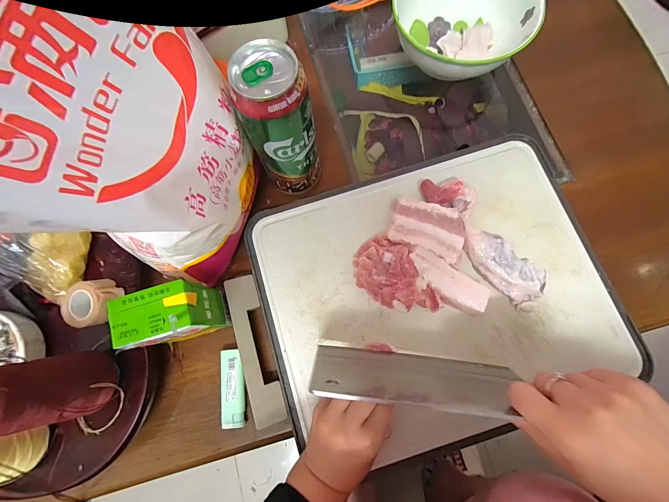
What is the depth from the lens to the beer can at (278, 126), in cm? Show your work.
Opposite edges: (253, 39), (304, 192)
Actual span parallel to the image plane ≈ 16.0 cm
Apparent span = √((304 - 253)² + (192 - 39)²) = 161 px
Focal length ≈ 300 px
Distance = focal length · actual span / apparent span = 300 · 16.0 / 161 = 29.8 cm
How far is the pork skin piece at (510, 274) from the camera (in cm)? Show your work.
Opposite edges: (466, 234), (541, 297)
Actual span parallel to the image plane ≈ 10.5 cm
Apparent span = √((541 - 466)² + (297 - 234)²) = 98 px
Distance = focal length · actual span / apparent span = 300 · 10.5 / 98 = 32.1 cm
